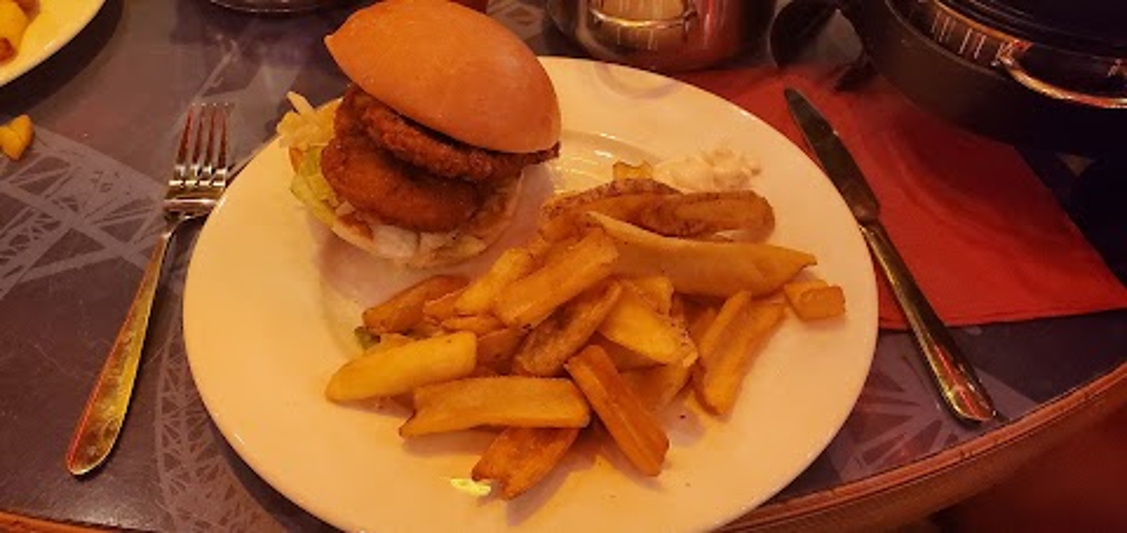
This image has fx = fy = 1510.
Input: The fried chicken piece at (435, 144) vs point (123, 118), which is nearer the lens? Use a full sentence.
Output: Of the fried chicken piece at (435, 144) and point (123, 118), the shallower in depth is the fried chicken piece at (435, 144).
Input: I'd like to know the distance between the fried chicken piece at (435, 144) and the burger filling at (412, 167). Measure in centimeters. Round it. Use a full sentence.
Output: Measured point to point, the fried chicken piece at (435, 144) and the burger filling at (412, 167) are 3 cm apart.
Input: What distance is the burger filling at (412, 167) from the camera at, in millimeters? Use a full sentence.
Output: Relative to the camera, the burger filling at (412, 167) sits at a depth of 675 mm.
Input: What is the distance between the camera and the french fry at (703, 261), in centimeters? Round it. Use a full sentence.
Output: From the lens, the french fry at (703, 261) is about 61 cm away.
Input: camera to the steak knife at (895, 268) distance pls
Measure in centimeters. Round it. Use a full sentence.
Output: Seen from the camera, the steak knife at (895, 268) lies at a depth of 66 cm.
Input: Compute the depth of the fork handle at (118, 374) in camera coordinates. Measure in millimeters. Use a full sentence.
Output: Looking through the camera, the fork handle at (118, 374) is about 620 mm away.
